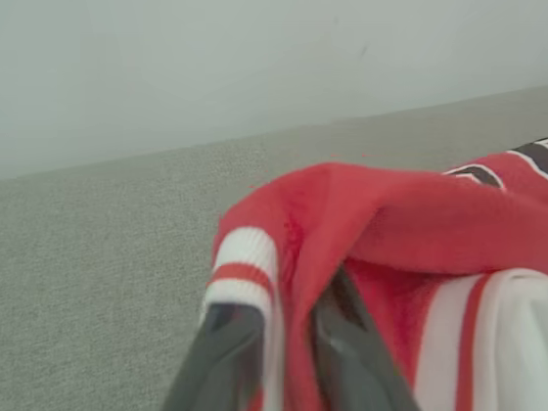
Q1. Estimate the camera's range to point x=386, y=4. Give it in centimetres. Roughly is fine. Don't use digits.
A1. Fifty-one centimetres

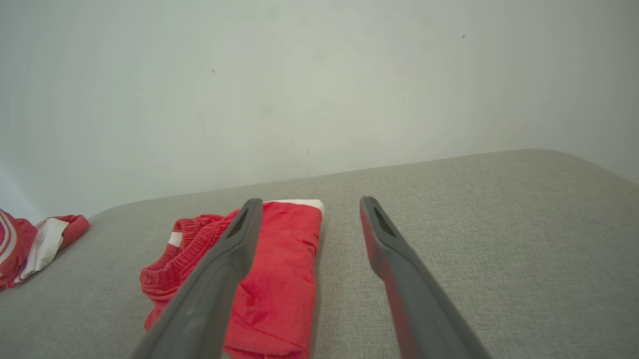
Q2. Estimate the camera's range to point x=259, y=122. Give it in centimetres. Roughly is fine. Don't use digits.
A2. Sixty-four centimetres

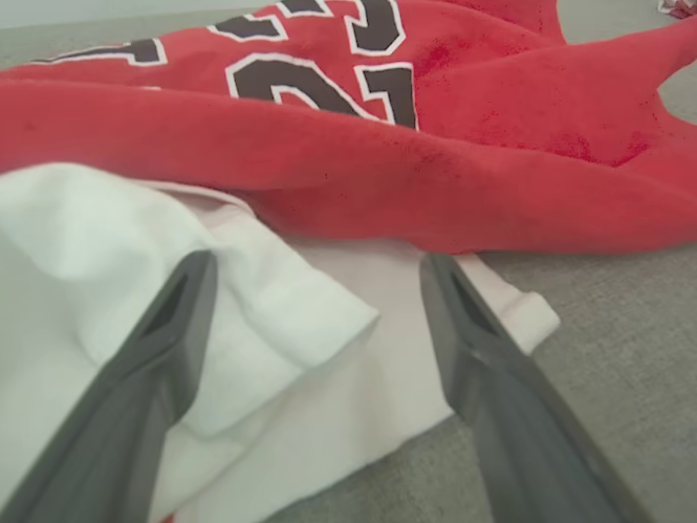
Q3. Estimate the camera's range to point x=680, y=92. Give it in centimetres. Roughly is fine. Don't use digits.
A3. Thirty-one centimetres

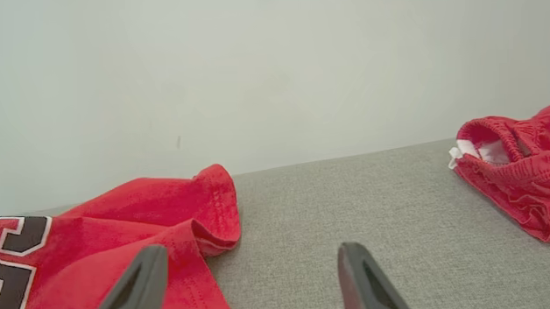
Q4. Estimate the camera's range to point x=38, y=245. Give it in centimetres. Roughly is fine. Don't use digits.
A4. Twenty-nine centimetres

